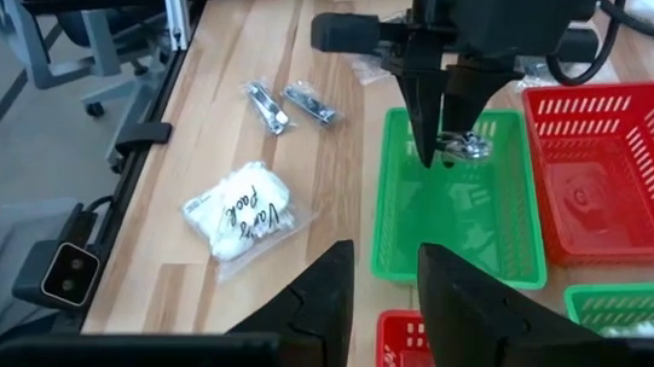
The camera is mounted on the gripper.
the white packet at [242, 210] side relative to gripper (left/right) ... left
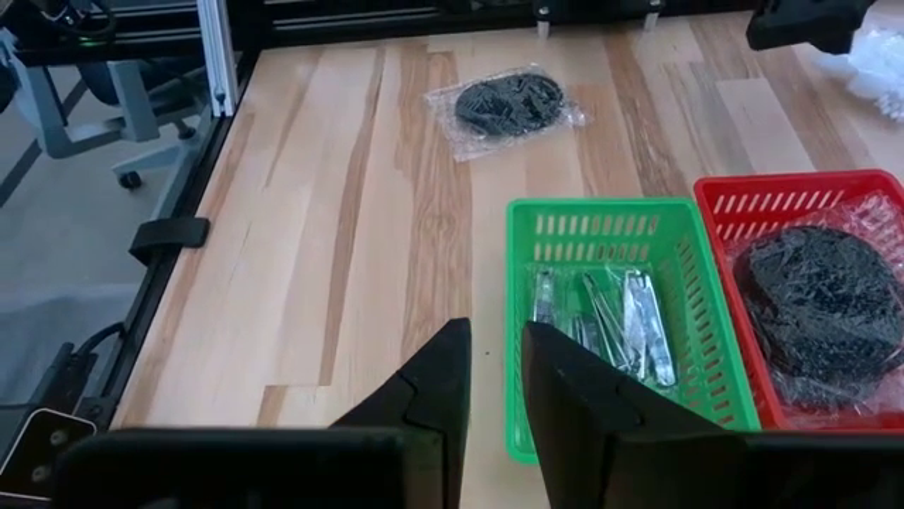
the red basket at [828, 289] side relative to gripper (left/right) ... right
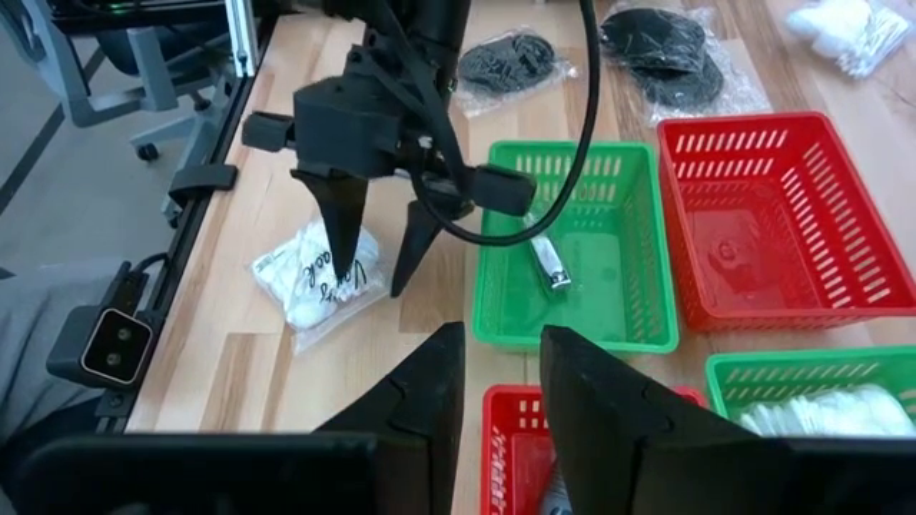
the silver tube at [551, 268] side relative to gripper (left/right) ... right
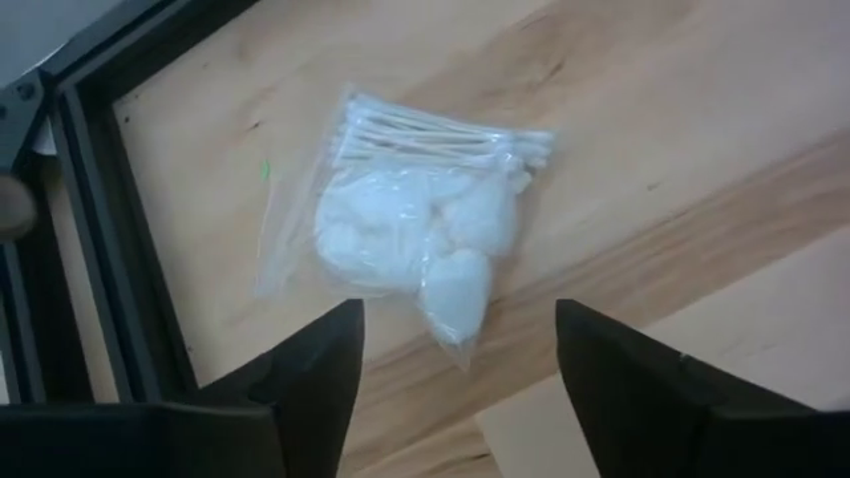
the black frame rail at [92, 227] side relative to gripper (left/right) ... left
